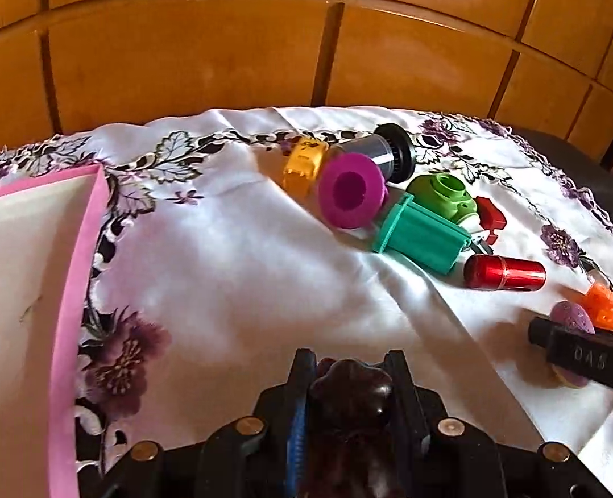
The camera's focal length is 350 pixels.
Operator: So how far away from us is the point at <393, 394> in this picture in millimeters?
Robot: Roughly 89 millimetres.
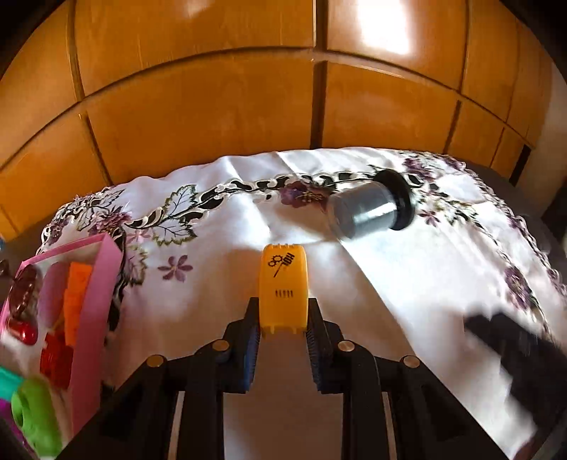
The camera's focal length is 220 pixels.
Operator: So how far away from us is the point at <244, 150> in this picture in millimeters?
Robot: Roughly 331 millimetres.
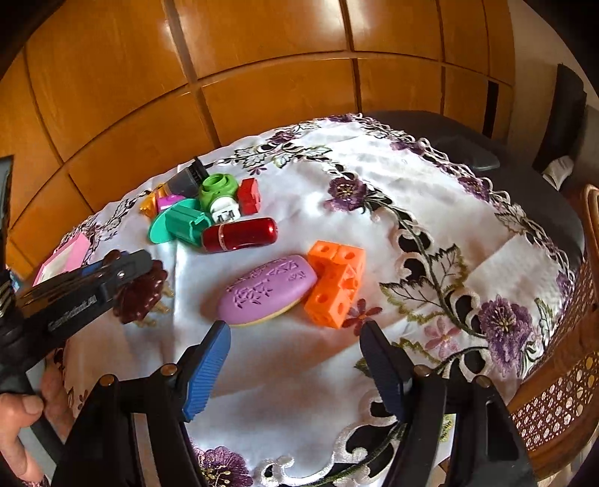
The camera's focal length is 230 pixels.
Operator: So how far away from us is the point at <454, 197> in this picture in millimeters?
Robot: Roughly 214 millimetres.
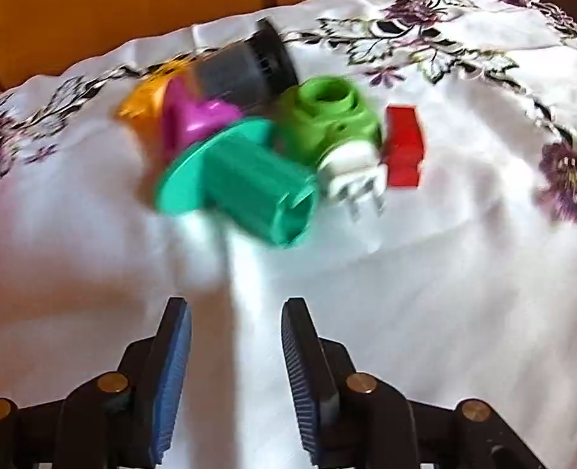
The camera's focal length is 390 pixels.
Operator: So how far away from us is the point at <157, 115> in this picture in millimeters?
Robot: Roughly 228 millimetres.
